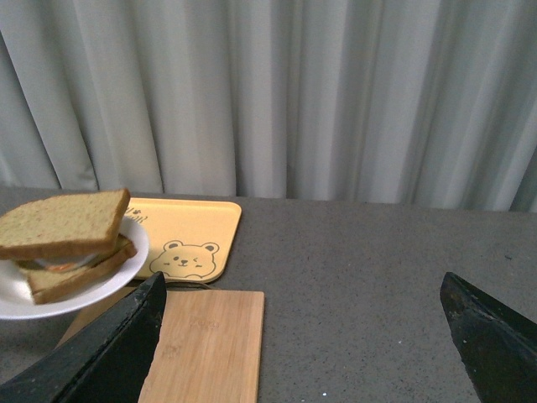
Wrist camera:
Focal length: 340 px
Would the gripper have to move left or right to meet the plate at <18, 306>?
Answer:
Left.
After going 8 centimetres forward, am I still short of the plate at <18, 306>? Yes or no?
Answer:
Yes.
in gripper frame, up/down to the plate at <18, 306> (cm)?
Answer:
Down by 20.1 centimetres.
